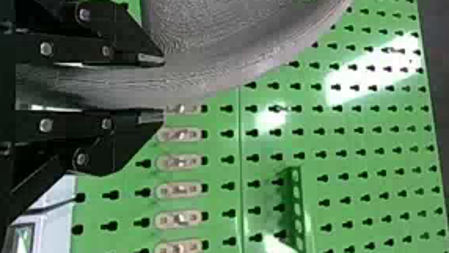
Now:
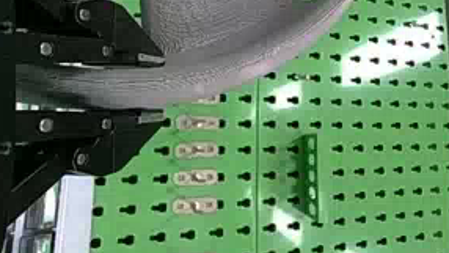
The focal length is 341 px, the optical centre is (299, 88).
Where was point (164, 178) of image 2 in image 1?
[145, 221]
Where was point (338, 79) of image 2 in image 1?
[320, 108]
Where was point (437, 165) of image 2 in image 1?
[422, 189]
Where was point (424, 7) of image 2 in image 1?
[400, 32]
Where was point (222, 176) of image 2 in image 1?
[206, 215]
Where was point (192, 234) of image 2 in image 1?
out of view
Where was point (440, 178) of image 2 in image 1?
[426, 201]
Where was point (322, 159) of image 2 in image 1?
[307, 190]
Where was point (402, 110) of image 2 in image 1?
[385, 136]
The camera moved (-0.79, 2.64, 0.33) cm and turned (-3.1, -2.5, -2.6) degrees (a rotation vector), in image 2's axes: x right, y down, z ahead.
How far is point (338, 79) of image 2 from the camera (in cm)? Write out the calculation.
Same point in image 1: (320, 108)
Lens distortion: small
Corrected for the turn = (320, 108) rotated by (3.1, 2.5, 2.6) degrees = (334, 91)
Disparity in y = 91 - 79 = 12 px
Pixels from centre = 91 - 88 = 3 px
Depth = (focal length * move down - pixels from centre * move ahead) / disparity = (341 * 2.64 - 3 * 0.33) / 12 = (900.24 - 0.99) / 12 = 899.25 / 12 = 74.9 cm
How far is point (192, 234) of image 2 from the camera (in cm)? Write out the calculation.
Same point in image 1: out of view, so can't triangulate
Depth: about 61.5 cm
